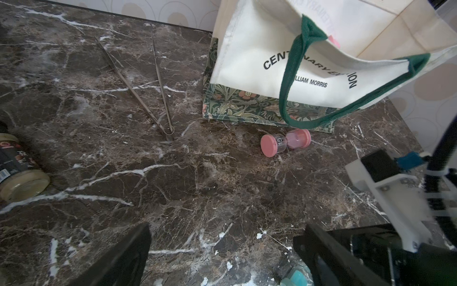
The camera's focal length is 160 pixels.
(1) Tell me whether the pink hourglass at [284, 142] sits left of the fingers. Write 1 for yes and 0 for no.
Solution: 0
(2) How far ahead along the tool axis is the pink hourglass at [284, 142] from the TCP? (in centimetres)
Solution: About 22.1 cm.
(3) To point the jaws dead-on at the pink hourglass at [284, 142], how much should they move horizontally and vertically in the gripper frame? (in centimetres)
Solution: Right: 11.6 cm / down: 5.6 cm.
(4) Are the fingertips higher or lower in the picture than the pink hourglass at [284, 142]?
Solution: Lower.
